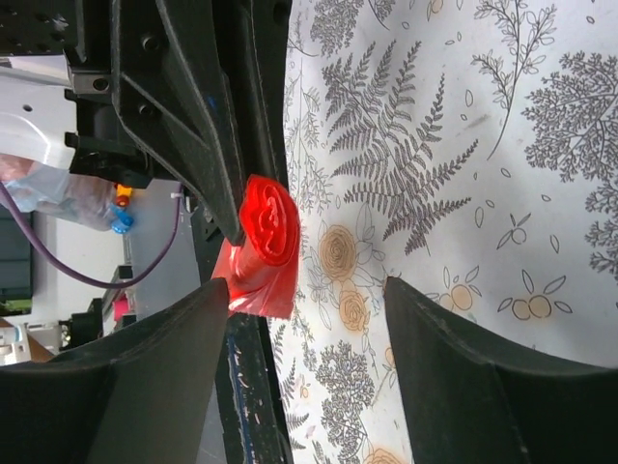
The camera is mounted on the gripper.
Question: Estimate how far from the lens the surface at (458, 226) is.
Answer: 7.6 inches

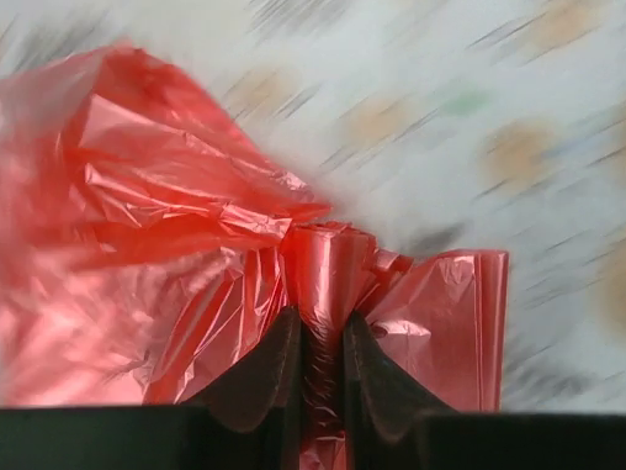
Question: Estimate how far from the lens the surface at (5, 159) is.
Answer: 6.3 inches

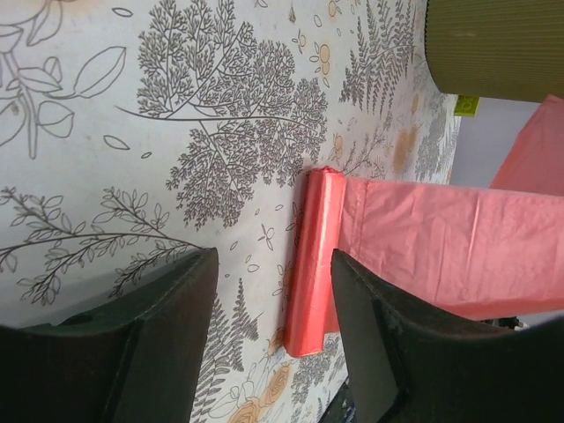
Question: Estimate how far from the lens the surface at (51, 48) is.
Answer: 3.4 inches

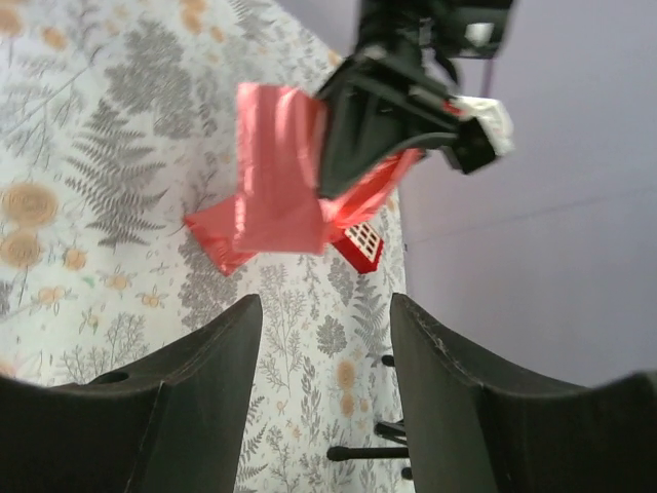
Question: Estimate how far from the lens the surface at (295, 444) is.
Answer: 19.1 inches

